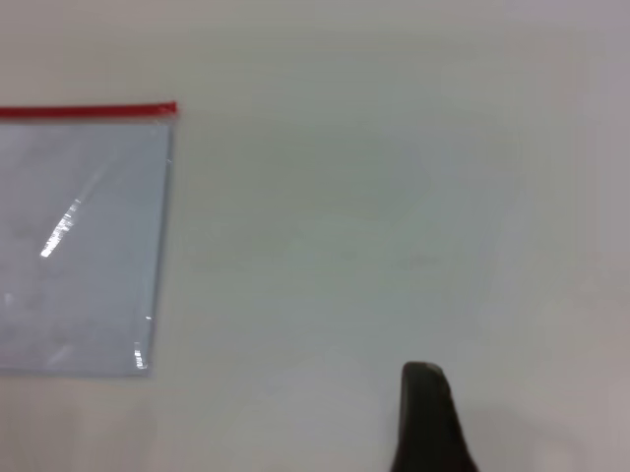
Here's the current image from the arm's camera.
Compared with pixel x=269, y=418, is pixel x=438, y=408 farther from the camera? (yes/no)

no

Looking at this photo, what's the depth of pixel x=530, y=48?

54.2 centimeters

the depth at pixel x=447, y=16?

55.8 centimeters

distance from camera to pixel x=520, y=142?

51.3 centimeters

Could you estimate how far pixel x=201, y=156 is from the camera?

52.4 centimeters

